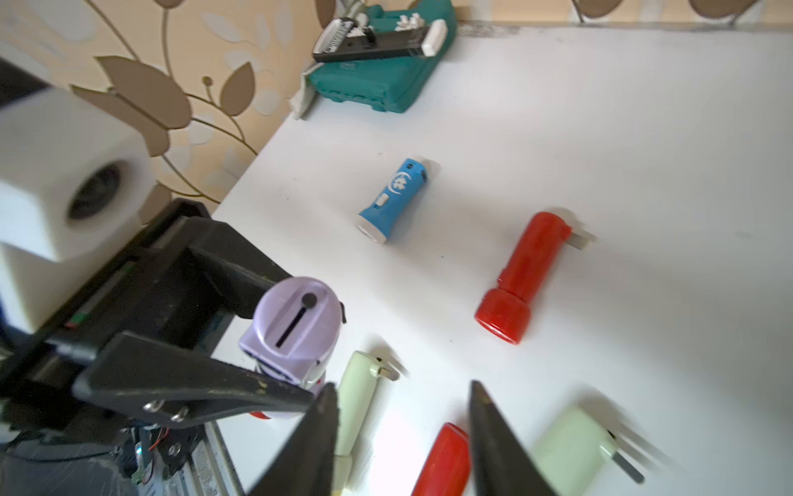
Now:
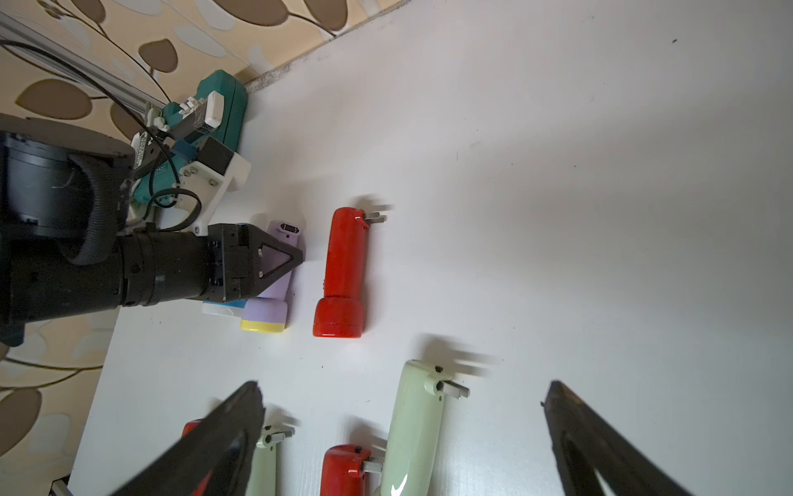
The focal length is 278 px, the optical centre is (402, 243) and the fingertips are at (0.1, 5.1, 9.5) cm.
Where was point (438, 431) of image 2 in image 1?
[583, 490]
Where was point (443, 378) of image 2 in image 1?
[619, 450]
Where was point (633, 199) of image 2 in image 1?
out of view
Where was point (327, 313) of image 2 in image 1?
[503, 308]
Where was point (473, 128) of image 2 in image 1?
[750, 218]
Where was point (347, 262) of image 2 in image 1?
[535, 268]
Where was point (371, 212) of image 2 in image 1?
[575, 233]
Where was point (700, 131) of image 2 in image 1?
out of view
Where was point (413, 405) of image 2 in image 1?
[578, 456]
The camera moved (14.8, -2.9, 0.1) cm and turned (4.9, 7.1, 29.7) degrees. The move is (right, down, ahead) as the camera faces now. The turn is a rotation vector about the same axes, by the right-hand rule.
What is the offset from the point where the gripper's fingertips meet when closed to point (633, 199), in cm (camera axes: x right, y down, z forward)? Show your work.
Same point in image 1: out of view, so can't triangulate
Estimated depth ≈ 19.6 cm
Right of the camera ≈ 16.2 cm
Down from the camera ≈ -2.9 cm
Offset = (right, down, depth) - fingertips = (16.2, -2.9, 19.6) - (0.1, 5.1, 9.5) = (16.1, -8.0, 10.1) cm
Between the fingers? no
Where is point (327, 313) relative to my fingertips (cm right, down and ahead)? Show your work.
Same point in image 1: (503, 308)
Lens distortion: small
Without the rotation = (503, 308) rotated by (-4.9, -7.1, -29.7) degrees = (492, 280)
Parallax in x = 492 - 327 = 165 px
Pixels from centre = 492 - 402 = 90 px
Depth = (focal length × move right - pixels from centre × move ahead) / parallax = (278 × 14.8 - 90 × 0.1) / 165 = (4114.4 - 9) / 165 = 4105.4 / 165 = 24.9 cm
Right of the camera ≈ -6.7 cm
Down from the camera ≈ 5.9 cm
Offset = (right, down, depth) - fingertips = (-6.7, 5.9, 24.9) - (0.1, 5.1, 9.5) = (-6.8, 0.8, 15.4) cm
Between the fingers? no
